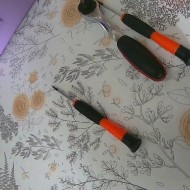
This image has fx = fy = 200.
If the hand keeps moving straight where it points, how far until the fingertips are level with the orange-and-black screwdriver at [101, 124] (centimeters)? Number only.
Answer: 10.9
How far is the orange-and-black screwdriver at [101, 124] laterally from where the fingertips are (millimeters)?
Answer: 10 to the right
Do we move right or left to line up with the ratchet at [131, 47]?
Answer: right
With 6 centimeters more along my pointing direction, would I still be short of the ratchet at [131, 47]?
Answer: Yes
